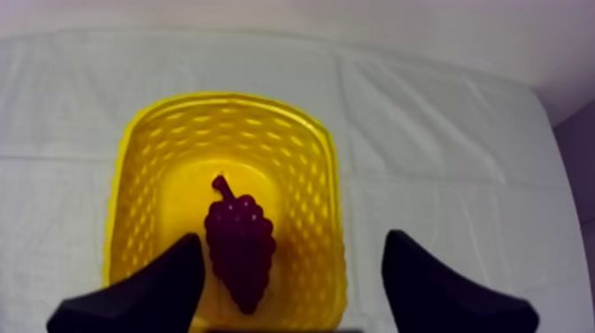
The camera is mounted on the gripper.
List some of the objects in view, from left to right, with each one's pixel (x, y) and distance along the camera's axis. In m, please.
yellow plastic basket: [171, 152]; 0.323 m
purple toy grape bunch: [241, 242]; 0.304 m

